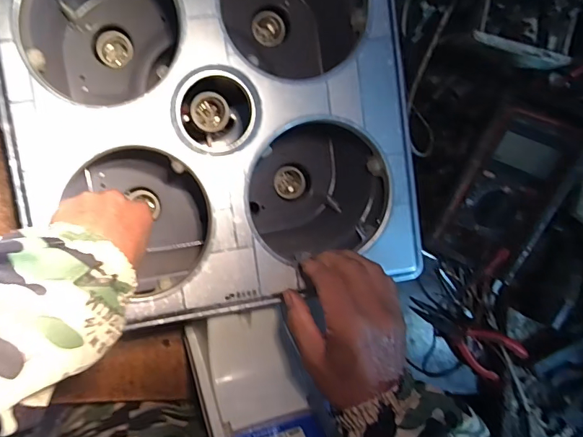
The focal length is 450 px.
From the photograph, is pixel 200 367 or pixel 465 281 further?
pixel 465 281

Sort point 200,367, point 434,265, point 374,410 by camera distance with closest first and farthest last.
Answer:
point 374,410, point 200,367, point 434,265

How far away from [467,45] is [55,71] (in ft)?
1.56

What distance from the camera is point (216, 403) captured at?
0.44m

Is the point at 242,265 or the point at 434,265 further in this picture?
the point at 434,265

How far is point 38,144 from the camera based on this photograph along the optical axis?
0.36 meters

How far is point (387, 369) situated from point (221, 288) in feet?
0.50

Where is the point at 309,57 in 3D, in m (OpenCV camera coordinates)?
(0.016, -0.176, 0.496)

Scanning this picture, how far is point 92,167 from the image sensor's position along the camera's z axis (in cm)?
44.2

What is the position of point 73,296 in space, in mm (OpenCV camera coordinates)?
(-144, 51, 276)

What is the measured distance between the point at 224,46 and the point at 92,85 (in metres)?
0.16

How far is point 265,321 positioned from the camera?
466 millimetres

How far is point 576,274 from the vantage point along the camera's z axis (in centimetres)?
58.8

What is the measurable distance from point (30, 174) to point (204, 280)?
179 mm

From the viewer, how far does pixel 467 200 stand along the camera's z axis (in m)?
0.57

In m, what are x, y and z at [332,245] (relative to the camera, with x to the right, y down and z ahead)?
(0.040, 0.029, 0.484)

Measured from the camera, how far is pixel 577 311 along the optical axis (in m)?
0.60

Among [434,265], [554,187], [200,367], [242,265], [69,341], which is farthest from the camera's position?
[434,265]

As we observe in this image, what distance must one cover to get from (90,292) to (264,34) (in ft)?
1.20

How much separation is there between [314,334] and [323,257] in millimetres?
69

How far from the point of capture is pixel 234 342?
45.5 centimetres

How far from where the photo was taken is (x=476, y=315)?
64.5 centimetres

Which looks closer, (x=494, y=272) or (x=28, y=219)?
(x=28, y=219)
